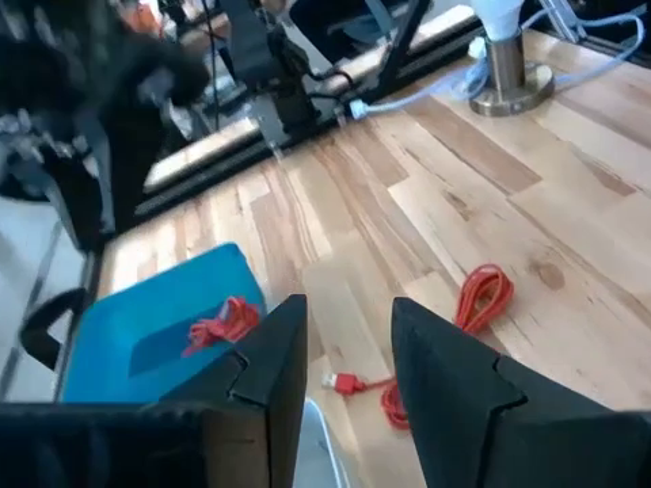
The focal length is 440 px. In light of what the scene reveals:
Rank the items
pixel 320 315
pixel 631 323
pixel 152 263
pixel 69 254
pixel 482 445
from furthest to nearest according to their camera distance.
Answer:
pixel 69 254, pixel 152 263, pixel 320 315, pixel 631 323, pixel 482 445

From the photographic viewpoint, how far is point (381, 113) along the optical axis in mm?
658

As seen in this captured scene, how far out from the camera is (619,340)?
1.037 feet

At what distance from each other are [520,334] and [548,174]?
0.190 meters

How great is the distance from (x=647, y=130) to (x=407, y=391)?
482mm

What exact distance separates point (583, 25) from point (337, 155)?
370 mm

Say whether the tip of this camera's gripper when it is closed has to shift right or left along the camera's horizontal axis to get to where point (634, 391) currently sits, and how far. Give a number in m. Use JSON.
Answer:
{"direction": "right", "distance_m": 0.196}

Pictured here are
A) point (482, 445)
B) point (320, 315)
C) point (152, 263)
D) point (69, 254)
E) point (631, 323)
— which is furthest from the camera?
point (69, 254)

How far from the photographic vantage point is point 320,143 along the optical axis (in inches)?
26.15

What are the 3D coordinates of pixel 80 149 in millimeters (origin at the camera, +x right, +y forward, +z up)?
(-175, 307, 67)

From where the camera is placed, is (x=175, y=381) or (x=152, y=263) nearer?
(x=175, y=381)

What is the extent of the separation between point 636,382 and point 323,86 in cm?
58.0

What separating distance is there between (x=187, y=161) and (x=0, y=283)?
276.4cm

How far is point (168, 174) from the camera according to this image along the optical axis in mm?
759

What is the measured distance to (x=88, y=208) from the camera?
1.017 feet

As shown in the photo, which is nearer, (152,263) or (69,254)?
(152,263)

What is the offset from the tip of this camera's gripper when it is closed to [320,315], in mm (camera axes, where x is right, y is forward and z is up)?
(-12, 324, -50)

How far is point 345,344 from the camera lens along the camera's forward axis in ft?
1.309

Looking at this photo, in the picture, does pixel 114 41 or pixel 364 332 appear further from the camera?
pixel 364 332

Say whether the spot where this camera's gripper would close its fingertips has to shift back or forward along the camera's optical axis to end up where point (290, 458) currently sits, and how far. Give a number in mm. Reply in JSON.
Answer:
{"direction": "back", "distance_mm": 28}

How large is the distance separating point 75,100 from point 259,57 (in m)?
0.343

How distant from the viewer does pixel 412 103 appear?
25.39 inches

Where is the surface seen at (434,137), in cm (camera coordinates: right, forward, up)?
(13.9, 56.7, 13.6)

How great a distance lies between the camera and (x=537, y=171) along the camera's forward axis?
45.8 cm

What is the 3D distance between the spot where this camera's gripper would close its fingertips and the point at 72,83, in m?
0.276

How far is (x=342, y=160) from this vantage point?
0.609 metres

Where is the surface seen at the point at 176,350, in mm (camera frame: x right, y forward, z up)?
(-160, 467, -115)
